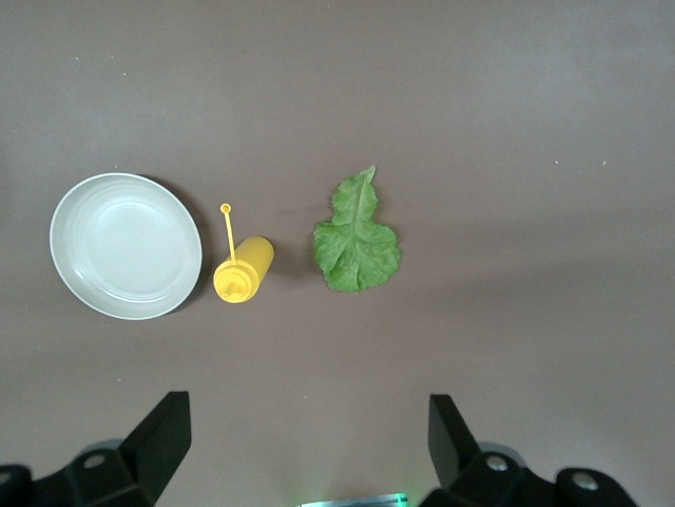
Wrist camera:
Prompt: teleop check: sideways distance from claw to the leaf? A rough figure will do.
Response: 37mm to the right

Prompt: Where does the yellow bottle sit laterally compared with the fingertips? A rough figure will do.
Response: 91mm to the left

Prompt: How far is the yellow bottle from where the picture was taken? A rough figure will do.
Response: About 415mm

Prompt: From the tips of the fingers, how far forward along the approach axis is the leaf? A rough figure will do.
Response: About 388mm

